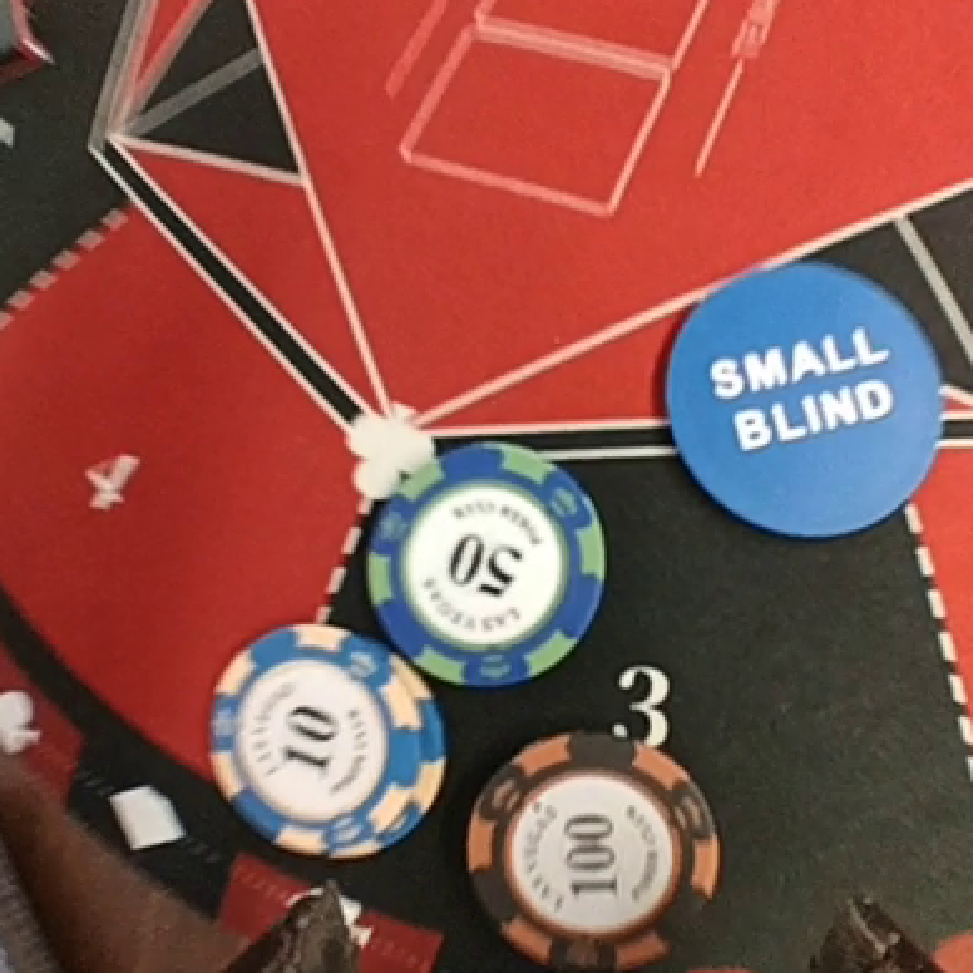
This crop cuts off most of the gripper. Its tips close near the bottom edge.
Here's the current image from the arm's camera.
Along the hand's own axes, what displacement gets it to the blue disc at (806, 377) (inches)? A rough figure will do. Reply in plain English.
1in right, 2in up and 3in forward from the fingertips.
